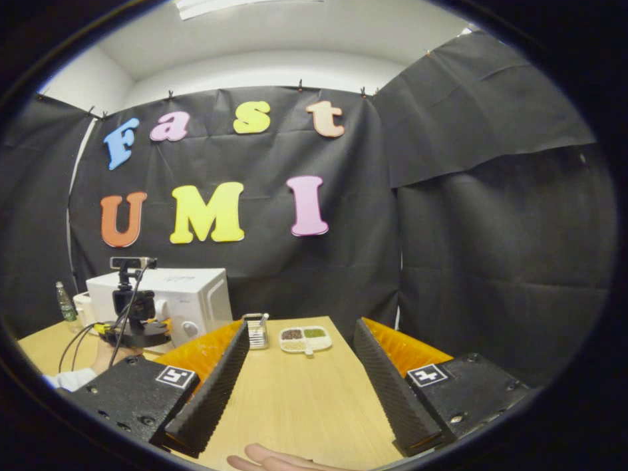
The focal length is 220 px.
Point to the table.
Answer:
[297, 408]

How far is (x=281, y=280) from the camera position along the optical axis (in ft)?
2.998

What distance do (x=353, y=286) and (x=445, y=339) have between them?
1.710 feet

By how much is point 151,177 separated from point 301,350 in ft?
3.516

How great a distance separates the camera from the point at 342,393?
33.6cm

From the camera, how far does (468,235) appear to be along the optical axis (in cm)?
62.0

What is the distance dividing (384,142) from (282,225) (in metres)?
0.752

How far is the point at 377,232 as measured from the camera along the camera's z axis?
99.0 centimetres

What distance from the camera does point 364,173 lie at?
3.286 ft

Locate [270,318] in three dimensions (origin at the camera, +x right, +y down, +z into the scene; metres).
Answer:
(-0.194, 0.432, 0.900)

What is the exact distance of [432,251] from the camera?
78.8cm

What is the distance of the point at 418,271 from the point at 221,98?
1.461m

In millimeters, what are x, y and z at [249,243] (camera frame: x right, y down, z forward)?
(-278, 37, 898)

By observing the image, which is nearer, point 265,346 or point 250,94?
point 265,346

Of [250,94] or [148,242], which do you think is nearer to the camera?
[148,242]

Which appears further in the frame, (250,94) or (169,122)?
(250,94)

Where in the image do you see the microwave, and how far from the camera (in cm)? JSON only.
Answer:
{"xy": [184, 295], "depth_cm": 42.6}

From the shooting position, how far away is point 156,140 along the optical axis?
0.789 metres

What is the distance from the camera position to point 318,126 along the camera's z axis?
98.1 cm
